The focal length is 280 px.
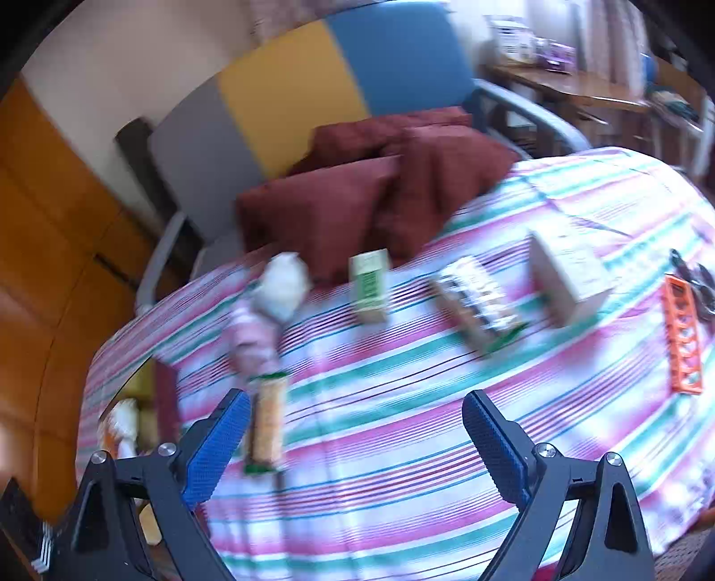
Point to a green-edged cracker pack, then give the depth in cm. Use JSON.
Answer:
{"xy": [265, 426], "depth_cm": 25.3}

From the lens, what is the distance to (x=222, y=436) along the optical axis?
0.278ft

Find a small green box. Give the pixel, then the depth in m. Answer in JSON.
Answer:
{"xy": [368, 286], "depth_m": 0.282}

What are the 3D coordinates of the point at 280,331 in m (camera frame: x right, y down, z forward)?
(-0.088, 0.024, 0.321)

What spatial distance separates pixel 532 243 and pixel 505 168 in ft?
0.537

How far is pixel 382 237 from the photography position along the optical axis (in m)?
0.315

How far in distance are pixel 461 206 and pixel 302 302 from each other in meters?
0.230

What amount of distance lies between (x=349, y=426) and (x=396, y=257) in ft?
0.640

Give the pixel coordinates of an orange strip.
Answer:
(681, 335)

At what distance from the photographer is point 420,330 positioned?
0.272m

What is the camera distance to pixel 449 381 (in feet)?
0.771

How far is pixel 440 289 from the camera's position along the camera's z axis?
271 mm

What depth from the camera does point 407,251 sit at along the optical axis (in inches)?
12.14

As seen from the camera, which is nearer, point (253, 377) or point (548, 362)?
point (548, 362)

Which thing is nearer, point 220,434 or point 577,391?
point 220,434

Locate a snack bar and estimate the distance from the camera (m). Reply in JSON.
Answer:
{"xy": [478, 304], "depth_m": 0.245}

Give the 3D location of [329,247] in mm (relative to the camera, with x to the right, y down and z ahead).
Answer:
(-29, -73, 309)

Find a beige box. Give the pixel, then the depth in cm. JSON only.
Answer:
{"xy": [568, 277], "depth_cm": 19.5}

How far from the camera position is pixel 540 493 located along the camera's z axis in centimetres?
4.7

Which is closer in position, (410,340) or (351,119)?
(410,340)

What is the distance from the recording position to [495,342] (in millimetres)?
224

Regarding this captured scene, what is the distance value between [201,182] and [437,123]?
0.766m
